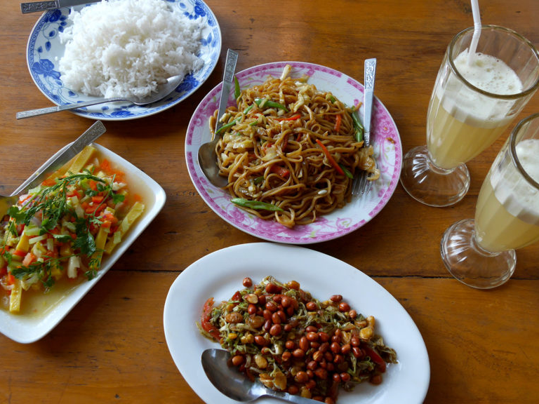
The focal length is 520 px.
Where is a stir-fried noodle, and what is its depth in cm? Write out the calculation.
Pixel: (291, 150)
Edge pixels: (215, 116), (375, 179)
Apparent size = √((375 − 215)² + (179 − 116)²) = 172 px
Real size ≈ 18.0 cm
Distance from the camera = focal length × real size ÷ apparent size = 520 × 18.0 ÷ 172 = 54.4 cm
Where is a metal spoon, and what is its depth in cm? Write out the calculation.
Pixel: (130, 99)
Edge pixels: (15, 116), (180, 82)
Apparent size = √((180 − 15)² + (116 − 82)²) = 168 px
Real size ≈ 19.3 cm
Distance from the camera = focal length × real size ÷ apparent size = 520 × 19.3 ÷ 168 = 59.7 cm
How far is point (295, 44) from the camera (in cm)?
64.9
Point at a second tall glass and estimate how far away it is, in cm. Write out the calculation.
Pixel: (470, 110)
Edge pixels: (418, 199), (515, 32)
Apparent size = √((515 − 418)² + (199 − 32)²) = 193 px
Real size ≈ 17.1 cm
Distance from the camera = focal length × real size ÷ apparent size = 520 × 17.1 ÷ 193 = 46.1 cm
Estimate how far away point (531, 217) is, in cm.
40.0
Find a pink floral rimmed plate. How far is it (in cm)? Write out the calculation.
Pixel: (325, 221)
Edge pixels: (185, 154), (401, 163)
Apparent size = √((401 − 185)² + (163 − 154)²) = 216 px
Real size ≈ 21.9 cm
Distance from the camera = focal length × real size ÷ apparent size = 520 × 21.9 ÷ 216 = 52.7 cm
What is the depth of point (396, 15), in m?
0.67
